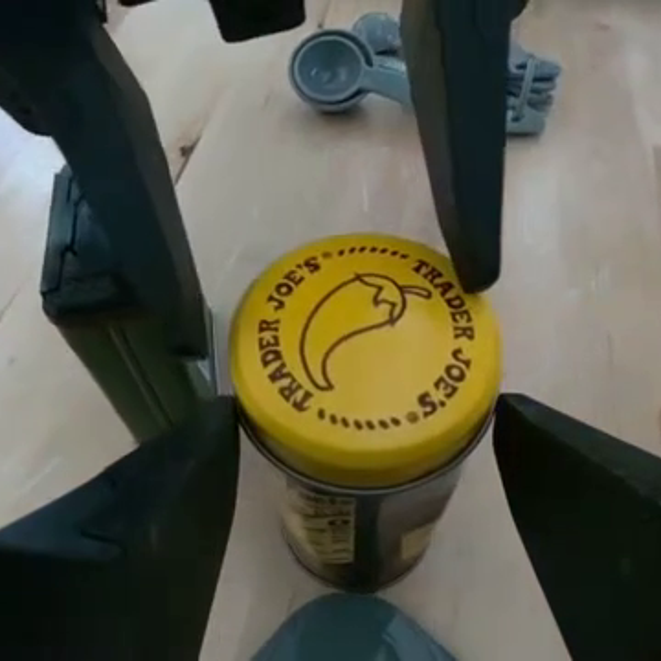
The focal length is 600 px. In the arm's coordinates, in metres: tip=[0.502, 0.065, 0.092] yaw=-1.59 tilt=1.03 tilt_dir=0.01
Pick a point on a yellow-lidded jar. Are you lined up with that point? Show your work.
Yellow-lidded jar: pixel (362, 333)
Where the gripper would land if lowered straight down: (372, 432)
Error right in the picture ≈ -0.001 m
Error up in the picture ≈ 0.007 m
Picture right, in the arm's axes = (cos(yaw), sin(yaw)) = (cos(-1.59), sin(-1.59)) = (-0.019, -1.000)
Picture up, in the arm's axes = (-sin(yaw), cos(yaw)) = (1.000, -0.019)
Move = error right × picture right + error up × picture up = -0.001 × (-0.019, -1.000) + 0.007 × (1.000, -0.019) = (0.007, 0.001) m
New position = tip + move = (0.502, 0.065) + (0.007, 0.001) = (0.509, 0.066) m
Length of the move = √(0.007² + 0.001²) = 0.007 m
Lined up (within 0.02 m)? 0.007 < 0.02, so yes
